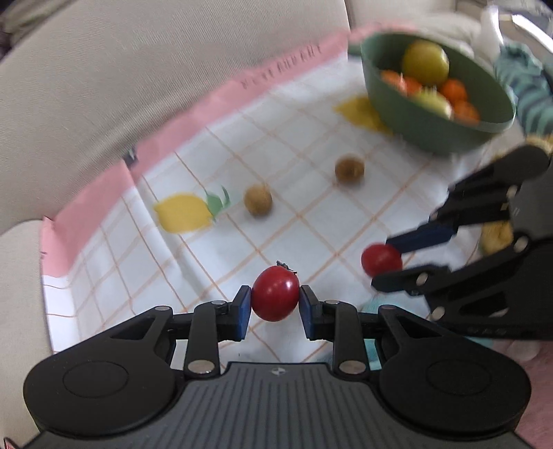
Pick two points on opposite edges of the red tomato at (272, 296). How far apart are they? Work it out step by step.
True size ~ 3.3 cm
Edge pixels: (259, 316), (292, 269)
Size in pixels = sqrt((292 - 259)**2 + (316 - 269)**2) = 57 px
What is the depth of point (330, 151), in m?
0.256
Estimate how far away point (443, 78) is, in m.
0.234
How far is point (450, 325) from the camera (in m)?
0.095
